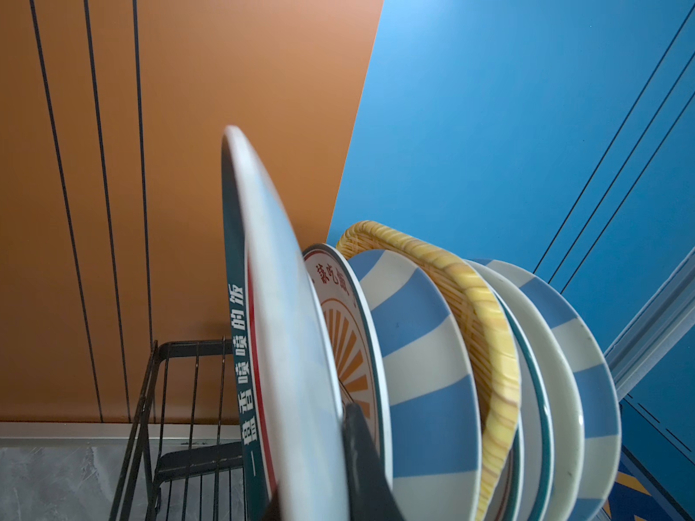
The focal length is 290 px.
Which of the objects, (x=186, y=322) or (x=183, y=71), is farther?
(x=186, y=322)

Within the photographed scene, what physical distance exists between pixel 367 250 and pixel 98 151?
277 mm

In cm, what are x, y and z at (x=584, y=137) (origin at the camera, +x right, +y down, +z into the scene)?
(28.5, -14.0, 36.7)

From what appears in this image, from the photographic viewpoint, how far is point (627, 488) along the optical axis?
1.848 ft

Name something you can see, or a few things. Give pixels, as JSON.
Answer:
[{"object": "white plate", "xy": [286, 316]}]

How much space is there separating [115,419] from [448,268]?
542 millimetres

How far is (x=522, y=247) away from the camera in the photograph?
1.410 feet

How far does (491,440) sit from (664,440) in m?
0.640

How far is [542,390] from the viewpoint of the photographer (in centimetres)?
16.1

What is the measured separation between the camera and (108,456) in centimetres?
38.1

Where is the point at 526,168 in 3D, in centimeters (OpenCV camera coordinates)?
(22.0, -10.7, 37.2)

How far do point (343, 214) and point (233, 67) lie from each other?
178mm

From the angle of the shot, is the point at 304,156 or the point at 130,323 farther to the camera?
the point at 130,323

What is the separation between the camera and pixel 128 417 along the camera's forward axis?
1.440 ft

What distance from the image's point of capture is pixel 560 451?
0.555 ft

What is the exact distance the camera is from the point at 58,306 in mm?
336

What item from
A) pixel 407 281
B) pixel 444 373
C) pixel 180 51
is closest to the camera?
pixel 444 373

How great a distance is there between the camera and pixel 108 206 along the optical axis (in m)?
0.296
